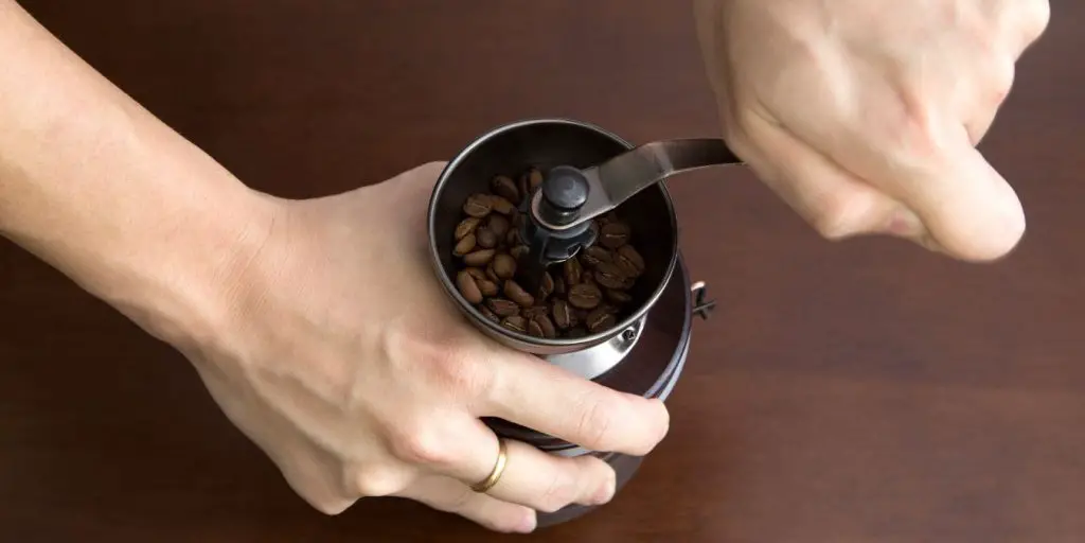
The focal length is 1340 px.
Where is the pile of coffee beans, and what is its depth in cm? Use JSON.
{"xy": [561, 284], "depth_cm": 47.8}
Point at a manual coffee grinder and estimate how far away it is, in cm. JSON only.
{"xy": [574, 230], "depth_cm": 44.6}
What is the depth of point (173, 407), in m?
0.57
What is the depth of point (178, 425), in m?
0.57
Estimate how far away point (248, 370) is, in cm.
48.3
